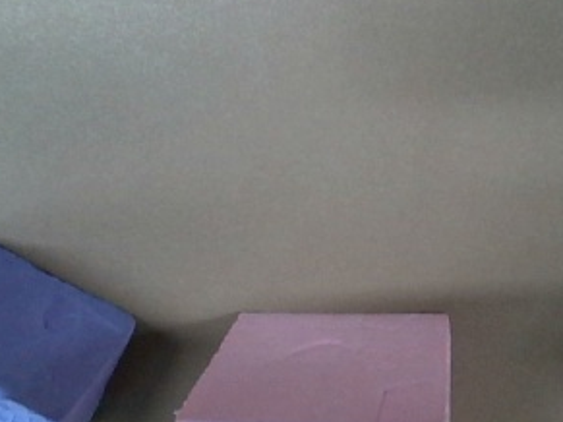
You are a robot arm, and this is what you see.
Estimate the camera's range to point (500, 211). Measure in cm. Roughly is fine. ~21cm.
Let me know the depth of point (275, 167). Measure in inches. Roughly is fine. ~8in.
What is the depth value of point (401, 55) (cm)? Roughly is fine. ~20cm.
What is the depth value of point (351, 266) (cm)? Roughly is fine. ~22cm.
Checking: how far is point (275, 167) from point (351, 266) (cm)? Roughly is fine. ~4cm.
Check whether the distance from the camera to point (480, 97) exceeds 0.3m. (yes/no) No.
